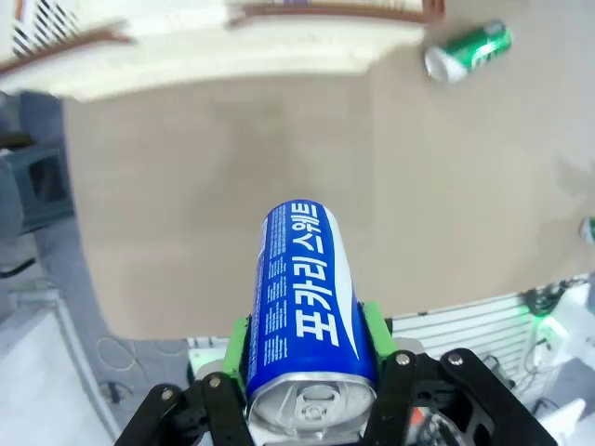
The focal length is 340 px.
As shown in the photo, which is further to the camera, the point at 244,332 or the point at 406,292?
the point at 406,292

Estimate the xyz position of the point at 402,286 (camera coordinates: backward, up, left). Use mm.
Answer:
(-482, -86, -153)

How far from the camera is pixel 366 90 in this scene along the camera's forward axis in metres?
0.401

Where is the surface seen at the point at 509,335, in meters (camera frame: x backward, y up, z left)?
(-0.714, -0.272, -0.535)

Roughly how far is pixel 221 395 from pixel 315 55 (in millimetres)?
314

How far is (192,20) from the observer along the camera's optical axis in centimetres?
18.7

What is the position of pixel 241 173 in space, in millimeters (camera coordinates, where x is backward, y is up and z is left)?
(-414, 69, 72)

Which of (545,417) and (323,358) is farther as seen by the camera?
(545,417)

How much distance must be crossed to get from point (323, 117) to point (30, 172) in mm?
1085

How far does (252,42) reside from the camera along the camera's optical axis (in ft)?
0.826

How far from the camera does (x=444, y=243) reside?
1.548 ft

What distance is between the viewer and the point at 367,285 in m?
0.475

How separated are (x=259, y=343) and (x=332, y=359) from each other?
1.06 inches

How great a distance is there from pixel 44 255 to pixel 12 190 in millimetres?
591

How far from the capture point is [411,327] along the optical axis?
2.192ft

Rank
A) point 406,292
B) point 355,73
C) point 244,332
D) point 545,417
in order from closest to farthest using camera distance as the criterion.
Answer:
point 244,332 → point 355,73 → point 406,292 → point 545,417

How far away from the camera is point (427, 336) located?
680 millimetres

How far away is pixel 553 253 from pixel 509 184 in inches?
7.59

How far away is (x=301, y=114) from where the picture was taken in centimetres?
40.2

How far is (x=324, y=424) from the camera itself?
0.345 feet

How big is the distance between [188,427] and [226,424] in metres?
0.022

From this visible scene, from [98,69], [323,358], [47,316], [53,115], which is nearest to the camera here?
[323,358]
